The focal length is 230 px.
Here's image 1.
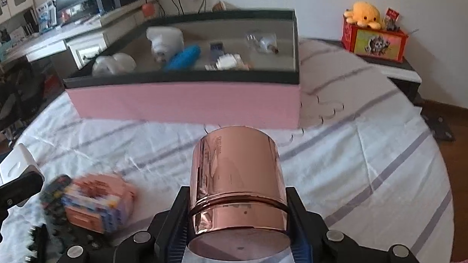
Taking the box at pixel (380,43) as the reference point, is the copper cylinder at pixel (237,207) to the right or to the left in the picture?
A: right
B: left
B

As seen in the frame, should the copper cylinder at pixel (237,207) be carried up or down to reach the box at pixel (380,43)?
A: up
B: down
A

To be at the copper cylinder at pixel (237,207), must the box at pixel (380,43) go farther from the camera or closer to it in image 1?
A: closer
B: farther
A

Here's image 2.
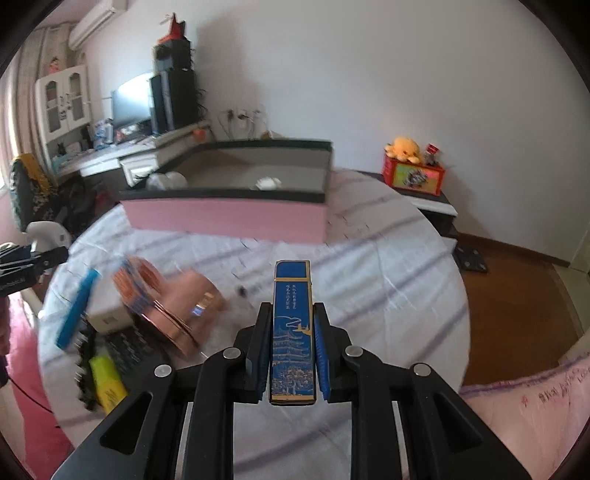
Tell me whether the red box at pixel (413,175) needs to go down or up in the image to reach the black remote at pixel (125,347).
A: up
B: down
B

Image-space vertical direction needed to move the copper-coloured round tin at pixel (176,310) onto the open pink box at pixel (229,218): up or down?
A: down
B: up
B

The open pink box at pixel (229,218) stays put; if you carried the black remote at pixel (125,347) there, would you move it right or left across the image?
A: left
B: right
B

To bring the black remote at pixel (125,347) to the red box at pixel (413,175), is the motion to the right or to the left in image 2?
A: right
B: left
A

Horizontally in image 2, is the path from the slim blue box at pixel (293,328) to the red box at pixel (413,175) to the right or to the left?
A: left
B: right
B

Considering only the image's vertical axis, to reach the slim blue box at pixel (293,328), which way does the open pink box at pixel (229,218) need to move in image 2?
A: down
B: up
A

